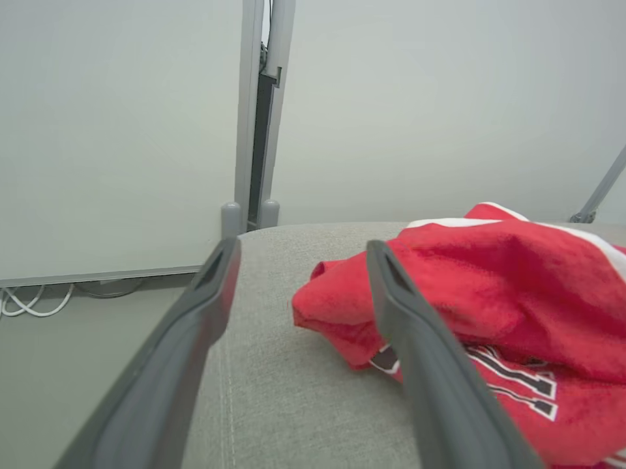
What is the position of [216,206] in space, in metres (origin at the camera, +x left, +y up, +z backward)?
(0.194, 0.057, -0.638)

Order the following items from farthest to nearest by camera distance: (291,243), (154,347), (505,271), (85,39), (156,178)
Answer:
(156,178) > (85,39) > (291,243) > (505,271) > (154,347)

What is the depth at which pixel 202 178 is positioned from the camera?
0.594m

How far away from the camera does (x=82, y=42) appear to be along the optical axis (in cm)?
42.3

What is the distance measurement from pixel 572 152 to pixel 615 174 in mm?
250

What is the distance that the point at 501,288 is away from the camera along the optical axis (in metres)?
0.186

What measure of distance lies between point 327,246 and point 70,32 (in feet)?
1.500

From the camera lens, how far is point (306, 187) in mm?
687

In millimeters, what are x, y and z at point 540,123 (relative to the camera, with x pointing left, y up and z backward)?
(-555, 272, -768)

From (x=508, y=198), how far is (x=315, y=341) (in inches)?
34.32

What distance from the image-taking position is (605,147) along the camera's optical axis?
2.929ft

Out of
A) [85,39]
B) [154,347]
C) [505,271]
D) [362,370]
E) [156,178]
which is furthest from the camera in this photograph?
[156,178]

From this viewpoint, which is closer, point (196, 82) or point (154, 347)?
point (154, 347)

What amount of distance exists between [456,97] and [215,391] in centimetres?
69.2

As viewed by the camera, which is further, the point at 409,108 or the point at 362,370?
the point at 409,108

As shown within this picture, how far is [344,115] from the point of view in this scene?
2.011ft

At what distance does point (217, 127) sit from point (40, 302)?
1.768 feet

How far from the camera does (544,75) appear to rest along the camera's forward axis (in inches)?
27.10

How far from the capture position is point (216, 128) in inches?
21.70

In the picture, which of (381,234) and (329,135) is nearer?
(381,234)

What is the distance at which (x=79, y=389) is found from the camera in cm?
52.5

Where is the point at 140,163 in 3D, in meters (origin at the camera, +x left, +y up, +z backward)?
(0.300, 0.124, -0.543)

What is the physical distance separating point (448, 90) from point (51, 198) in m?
0.772
